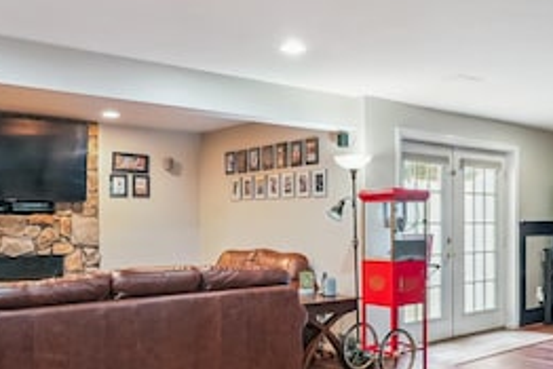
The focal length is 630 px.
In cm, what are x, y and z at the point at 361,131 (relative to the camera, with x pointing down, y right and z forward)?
(-46, 78, 556)

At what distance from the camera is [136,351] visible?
3.60 m

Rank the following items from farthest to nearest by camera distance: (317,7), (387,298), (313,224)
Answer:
1. (313,224)
2. (387,298)
3. (317,7)

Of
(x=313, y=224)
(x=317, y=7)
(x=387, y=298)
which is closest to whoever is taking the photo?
(x=317, y=7)

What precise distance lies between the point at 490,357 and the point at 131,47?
152 inches

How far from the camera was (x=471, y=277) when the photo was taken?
654cm

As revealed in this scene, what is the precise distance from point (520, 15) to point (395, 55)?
104 centimetres

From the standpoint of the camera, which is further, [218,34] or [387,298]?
[387,298]

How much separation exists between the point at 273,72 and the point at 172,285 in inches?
72.4

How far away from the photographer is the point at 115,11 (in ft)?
11.5

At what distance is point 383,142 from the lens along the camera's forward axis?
5643 millimetres

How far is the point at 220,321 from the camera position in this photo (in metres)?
3.88

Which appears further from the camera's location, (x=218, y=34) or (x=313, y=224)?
(x=313, y=224)

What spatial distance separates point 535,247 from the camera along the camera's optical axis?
7092 millimetres

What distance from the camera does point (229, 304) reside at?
392 centimetres

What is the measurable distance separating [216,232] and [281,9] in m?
4.64

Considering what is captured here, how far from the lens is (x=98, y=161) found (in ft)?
24.1

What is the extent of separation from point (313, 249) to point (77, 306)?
2.93 metres

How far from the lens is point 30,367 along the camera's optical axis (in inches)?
131

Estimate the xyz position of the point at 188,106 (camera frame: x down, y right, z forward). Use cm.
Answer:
(-56, -61, 474)

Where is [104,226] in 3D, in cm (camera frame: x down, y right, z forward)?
(49, -188, 737)

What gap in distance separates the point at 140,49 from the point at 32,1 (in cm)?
93
